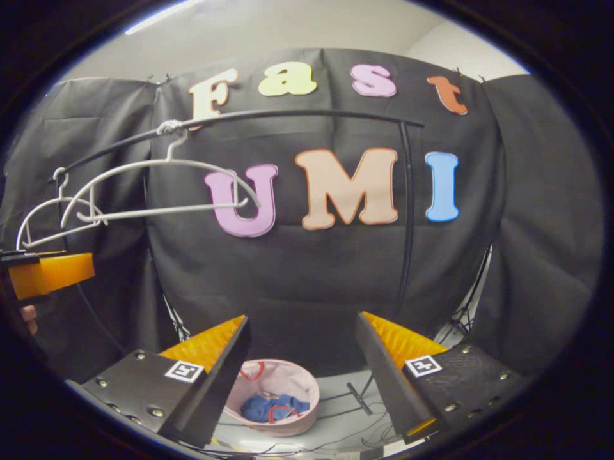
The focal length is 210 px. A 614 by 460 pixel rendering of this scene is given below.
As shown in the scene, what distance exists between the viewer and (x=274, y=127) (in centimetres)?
66.6

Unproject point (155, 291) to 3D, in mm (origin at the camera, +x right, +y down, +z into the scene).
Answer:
(-730, 330, 742)

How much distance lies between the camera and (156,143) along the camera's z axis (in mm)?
681

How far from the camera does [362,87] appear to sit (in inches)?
24.53

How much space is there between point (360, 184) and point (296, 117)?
0.371 metres

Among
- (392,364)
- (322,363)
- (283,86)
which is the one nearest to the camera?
(392,364)

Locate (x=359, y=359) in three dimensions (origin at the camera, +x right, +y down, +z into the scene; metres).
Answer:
(0.286, 0.780, 0.860)

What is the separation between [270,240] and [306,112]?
0.542m

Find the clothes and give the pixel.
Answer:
(275,405)

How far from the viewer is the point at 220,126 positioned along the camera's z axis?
672mm

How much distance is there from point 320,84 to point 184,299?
4.023 feet

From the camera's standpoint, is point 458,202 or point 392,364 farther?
point 458,202

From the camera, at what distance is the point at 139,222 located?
2.257 feet

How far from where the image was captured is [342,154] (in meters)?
0.666

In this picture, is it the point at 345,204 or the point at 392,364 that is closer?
the point at 392,364

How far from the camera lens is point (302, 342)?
2.695 ft

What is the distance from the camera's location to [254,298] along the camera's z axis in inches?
30.99

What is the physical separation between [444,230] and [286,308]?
0.743 meters

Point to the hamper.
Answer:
(293, 380)
